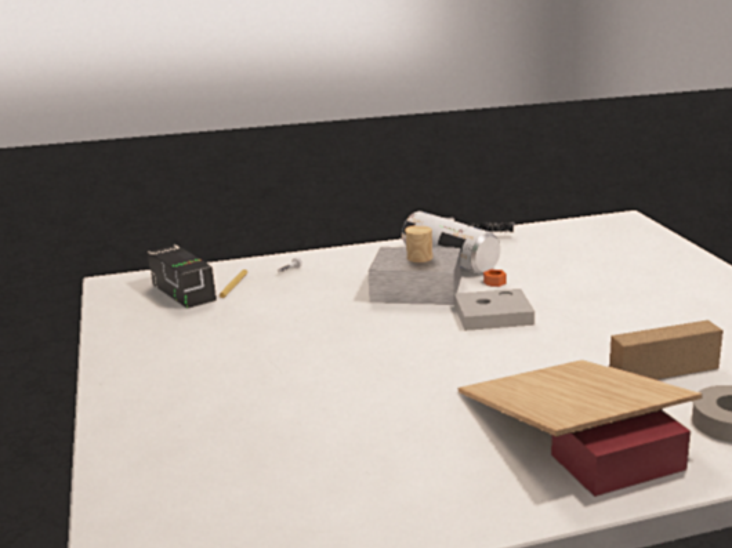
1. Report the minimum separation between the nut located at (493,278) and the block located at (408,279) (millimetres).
28
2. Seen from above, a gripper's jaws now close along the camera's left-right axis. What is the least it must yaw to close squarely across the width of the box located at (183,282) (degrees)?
33
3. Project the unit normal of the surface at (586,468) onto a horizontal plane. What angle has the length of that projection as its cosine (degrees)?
0
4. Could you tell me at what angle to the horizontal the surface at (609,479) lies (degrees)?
90
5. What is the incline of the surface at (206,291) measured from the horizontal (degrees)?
90
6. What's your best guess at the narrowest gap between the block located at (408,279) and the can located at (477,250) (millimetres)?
8
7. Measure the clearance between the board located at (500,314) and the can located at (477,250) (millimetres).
80
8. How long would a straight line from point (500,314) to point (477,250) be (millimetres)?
151
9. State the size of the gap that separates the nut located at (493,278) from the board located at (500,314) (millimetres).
48
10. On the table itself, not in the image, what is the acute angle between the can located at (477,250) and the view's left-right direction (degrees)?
50
